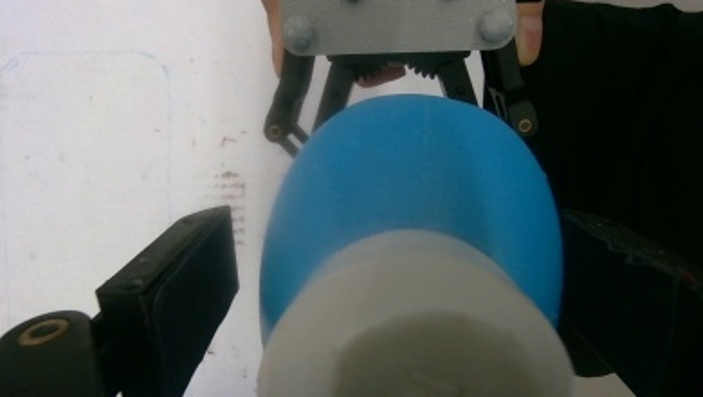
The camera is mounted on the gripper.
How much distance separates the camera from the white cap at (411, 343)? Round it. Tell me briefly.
Somewhere near 6 centimeters.
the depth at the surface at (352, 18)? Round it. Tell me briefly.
I'd estimate 15 centimeters.
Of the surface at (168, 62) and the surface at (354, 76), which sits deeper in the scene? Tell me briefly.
Probably the surface at (168, 62).
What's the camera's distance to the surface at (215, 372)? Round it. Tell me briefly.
It's 40 centimeters away.
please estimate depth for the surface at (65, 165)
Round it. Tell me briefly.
I'd estimate 39 centimeters.
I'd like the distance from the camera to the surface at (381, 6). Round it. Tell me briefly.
Around 15 centimeters.
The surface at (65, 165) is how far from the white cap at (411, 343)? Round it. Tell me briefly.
About 45 centimeters, straight-line.
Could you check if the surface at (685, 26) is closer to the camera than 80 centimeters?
yes
